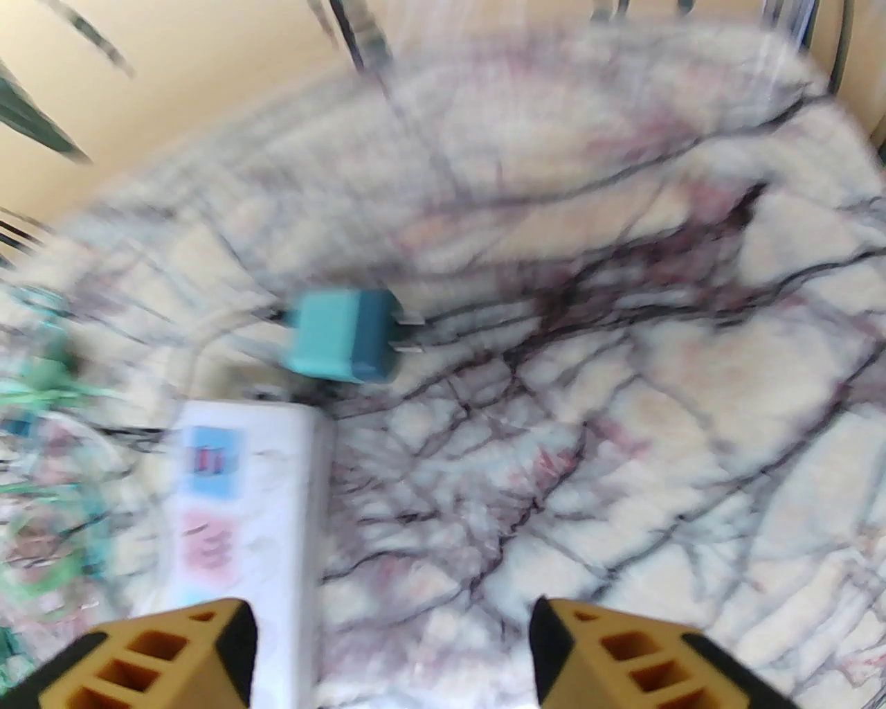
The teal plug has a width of 5.0 centimeters.
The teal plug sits 20.5 centimeters from the camera.
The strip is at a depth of 19.7 centimeters.
